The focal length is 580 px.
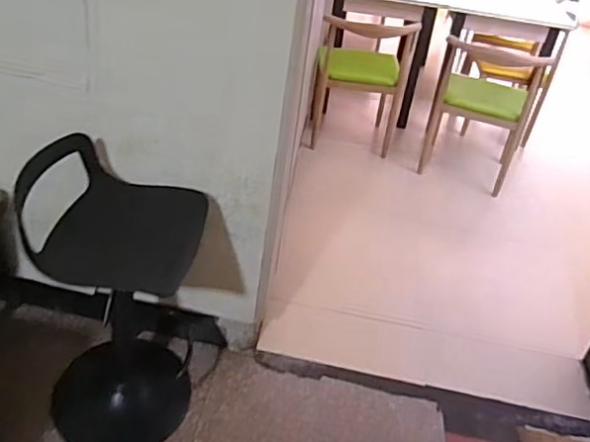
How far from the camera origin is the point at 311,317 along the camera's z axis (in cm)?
190.9

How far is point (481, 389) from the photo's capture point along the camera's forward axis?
1.81 meters

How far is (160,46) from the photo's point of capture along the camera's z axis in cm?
130.4

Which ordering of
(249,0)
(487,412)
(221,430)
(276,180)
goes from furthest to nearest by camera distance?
(487,412), (221,430), (276,180), (249,0)

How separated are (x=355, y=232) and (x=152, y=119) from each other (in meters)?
1.23

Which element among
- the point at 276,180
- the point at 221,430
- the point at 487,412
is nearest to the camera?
the point at 276,180

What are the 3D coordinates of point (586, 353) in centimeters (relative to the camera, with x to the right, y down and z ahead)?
(92.6, 40.3, 197.8)

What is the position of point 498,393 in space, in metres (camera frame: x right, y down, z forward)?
(0.586, 0.482, 1.809)

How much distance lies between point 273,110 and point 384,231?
126.1 centimetres

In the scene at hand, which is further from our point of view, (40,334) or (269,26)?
(40,334)

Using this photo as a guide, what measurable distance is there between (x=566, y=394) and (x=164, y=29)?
5.064 feet

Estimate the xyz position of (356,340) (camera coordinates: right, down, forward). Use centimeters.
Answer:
(18.5, 35.3, 187.3)

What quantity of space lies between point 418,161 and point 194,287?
4.754 feet

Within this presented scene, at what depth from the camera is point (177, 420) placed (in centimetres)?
162.5

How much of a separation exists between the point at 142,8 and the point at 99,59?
0.17 meters

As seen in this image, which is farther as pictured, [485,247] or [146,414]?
[485,247]

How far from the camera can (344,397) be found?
5.767 feet

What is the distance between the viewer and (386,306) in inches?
81.61

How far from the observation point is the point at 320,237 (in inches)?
94.46

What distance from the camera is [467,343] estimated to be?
1880mm

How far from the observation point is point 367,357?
6.044 feet

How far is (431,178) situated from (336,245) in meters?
0.65

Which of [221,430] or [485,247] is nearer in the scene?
[221,430]
